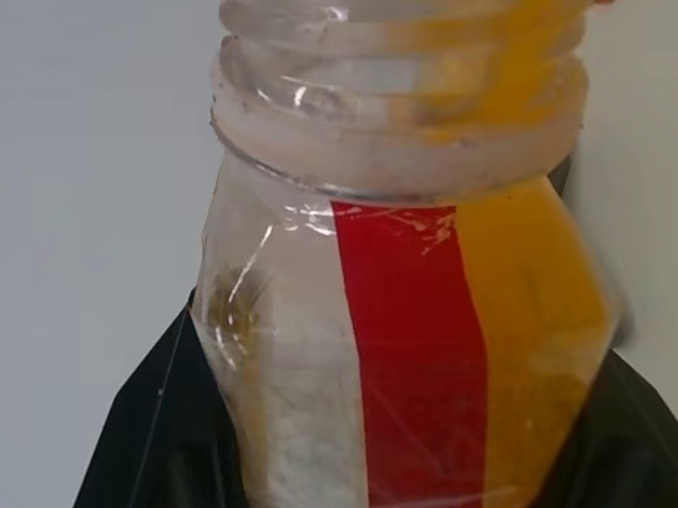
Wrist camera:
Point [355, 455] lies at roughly 2.5 in from the camera.
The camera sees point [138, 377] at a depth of 3.0 in.
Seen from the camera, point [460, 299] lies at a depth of 2.6 in.
